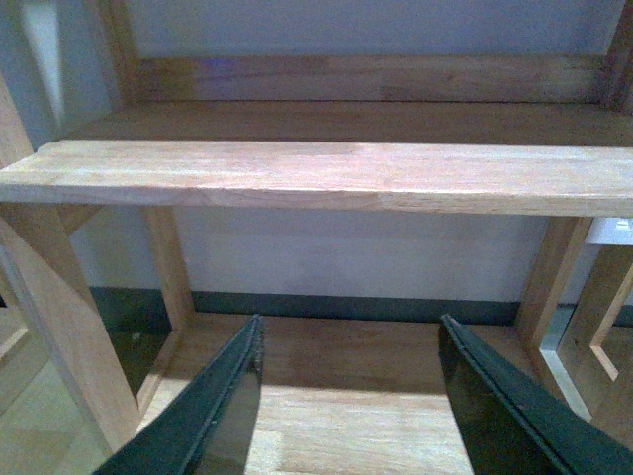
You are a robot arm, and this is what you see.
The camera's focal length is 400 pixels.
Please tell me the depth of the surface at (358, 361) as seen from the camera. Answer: Maybe 683 mm.
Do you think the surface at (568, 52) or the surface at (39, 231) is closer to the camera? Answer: It's the surface at (39, 231).
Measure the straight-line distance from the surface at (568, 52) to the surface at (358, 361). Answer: approx 549 mm
